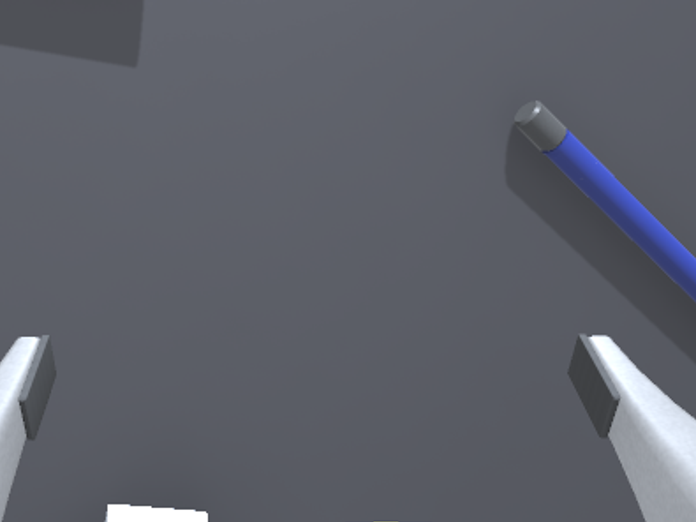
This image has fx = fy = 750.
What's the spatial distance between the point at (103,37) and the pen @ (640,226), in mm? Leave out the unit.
179
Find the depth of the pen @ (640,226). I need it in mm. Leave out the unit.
256
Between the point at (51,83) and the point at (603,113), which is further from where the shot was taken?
point at (603,113)
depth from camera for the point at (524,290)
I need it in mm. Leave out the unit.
263
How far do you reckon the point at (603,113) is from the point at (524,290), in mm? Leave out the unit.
63
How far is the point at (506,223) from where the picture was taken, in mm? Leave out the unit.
253
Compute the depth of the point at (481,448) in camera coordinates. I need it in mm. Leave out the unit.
277
